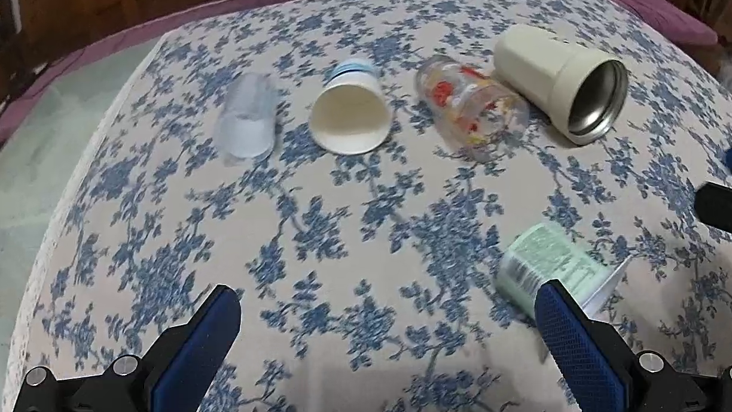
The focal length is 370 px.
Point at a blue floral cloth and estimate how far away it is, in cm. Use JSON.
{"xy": [384, 403], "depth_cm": 18.5}
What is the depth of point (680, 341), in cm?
18.3
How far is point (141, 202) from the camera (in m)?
0.30
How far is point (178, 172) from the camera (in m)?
0.33
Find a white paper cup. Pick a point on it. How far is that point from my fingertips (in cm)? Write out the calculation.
Where the fingertips would meet: at (389, 278), depth ≈ 13.1 cm
White paper cup: at (351, 117), depth ≈ 31.0 cm
Ahead = object depth - fingertip depth = 31.0 - 13.1 = 17.9 cm
Right of the fingertips ≈ -3.3 cm
Down from the fingertips ≈ -9.0 cm
Total distance = sqrt(ahead^2 + right^2 + down^2) = sqrt(17.9^2 + (-3.3)^2 + (-9.0)^2) = 20.3 cm
